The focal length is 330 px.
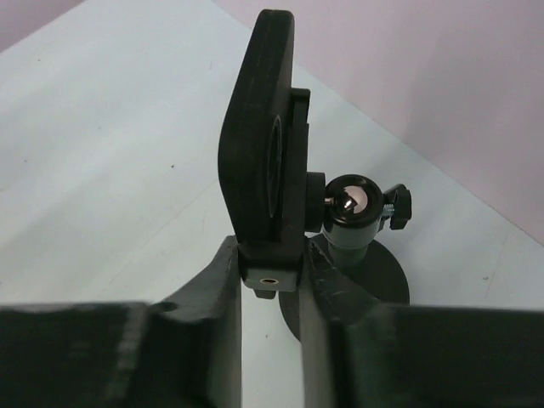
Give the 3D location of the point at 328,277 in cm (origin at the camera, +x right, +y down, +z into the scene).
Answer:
(1.5, 2.0, 9.5)

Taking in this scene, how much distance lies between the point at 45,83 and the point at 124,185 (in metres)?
0.236

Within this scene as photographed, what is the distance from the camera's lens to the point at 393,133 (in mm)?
352

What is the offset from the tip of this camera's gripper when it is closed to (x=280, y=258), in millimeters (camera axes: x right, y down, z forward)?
(3, 2, -30)

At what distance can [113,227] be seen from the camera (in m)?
0.357

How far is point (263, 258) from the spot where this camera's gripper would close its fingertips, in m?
0.030

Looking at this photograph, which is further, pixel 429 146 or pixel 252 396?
pixel 429 146

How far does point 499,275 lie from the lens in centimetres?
28.4

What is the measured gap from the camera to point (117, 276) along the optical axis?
33.3 centimetres

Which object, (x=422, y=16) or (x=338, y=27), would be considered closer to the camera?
(x=422, y=16)

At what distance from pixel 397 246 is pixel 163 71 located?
369mm

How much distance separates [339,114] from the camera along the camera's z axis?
1.230 feet

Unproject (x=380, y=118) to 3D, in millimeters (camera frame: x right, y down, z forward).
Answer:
(112, -94, 355)

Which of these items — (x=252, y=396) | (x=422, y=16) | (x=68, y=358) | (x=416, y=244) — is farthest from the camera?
(x=416, y=244)

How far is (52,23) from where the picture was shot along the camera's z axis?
527 millimetres

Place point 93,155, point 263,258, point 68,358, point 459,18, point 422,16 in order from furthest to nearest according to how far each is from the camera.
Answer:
point 93,155
point 422,16
point 459,18
point 263,258
point 68,358

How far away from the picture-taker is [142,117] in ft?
1.364

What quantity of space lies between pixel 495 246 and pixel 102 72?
1.705 ft

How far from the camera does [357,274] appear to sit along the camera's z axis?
28.4 centimetres

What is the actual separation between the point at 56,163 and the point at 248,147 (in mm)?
411

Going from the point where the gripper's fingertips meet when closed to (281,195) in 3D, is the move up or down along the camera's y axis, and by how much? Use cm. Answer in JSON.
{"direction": "up", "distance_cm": 2.1}

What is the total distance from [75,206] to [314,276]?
370 millimetres

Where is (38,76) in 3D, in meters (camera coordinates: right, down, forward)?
(-0.344, -0.188, 0.477)

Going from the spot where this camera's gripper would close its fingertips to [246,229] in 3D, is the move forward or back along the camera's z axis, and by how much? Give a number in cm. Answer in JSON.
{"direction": "back", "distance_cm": 3.3}

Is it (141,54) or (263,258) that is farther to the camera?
(141,54)

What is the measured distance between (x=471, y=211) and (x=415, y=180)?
5.8 cm

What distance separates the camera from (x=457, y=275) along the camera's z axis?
0.948 feet
